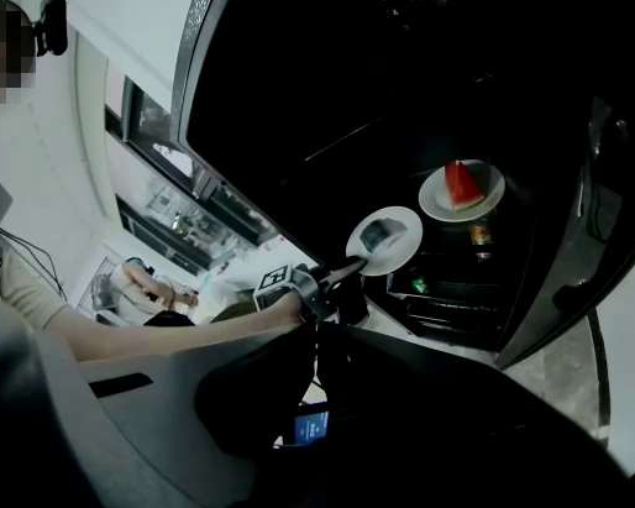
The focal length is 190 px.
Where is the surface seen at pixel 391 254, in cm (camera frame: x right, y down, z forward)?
(12.8, 0.1, 31.2)

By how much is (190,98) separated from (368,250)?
339 mm

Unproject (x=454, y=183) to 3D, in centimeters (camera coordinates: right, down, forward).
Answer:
(21.1, -10.4, 23.6)

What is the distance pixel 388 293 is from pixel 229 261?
1.930 m

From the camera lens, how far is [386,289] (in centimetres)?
51.2

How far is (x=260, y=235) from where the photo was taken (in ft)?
5.396

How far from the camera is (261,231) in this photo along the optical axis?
64.57 inches

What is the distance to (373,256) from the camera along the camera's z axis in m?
0.329

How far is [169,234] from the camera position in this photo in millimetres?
2165

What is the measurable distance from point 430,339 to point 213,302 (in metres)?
1.881

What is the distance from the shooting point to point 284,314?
0.250 m

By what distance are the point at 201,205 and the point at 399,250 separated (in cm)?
154.2

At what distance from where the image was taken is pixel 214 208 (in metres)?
1.394

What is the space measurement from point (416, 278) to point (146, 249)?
3.801 metres

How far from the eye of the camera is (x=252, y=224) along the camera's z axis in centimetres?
158.7

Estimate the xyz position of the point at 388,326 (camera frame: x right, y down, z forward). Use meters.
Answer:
(0.354, 0.370, 0.884)

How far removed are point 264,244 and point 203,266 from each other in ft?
5.580

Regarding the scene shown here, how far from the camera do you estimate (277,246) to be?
1360 millimetres
